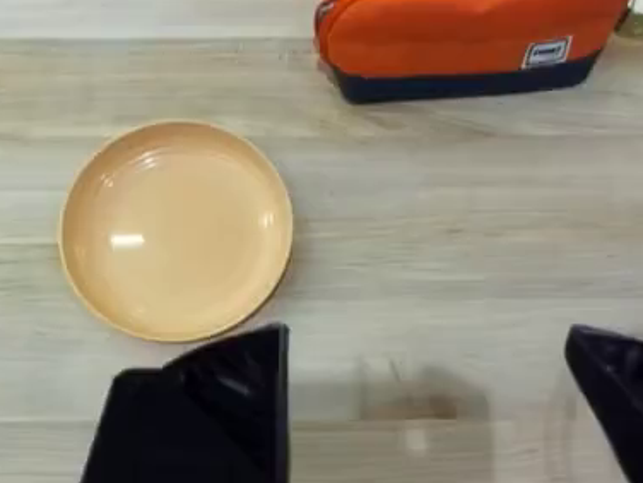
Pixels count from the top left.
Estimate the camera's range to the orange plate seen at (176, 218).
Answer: about 49.6 cm
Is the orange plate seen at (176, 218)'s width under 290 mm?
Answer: yep
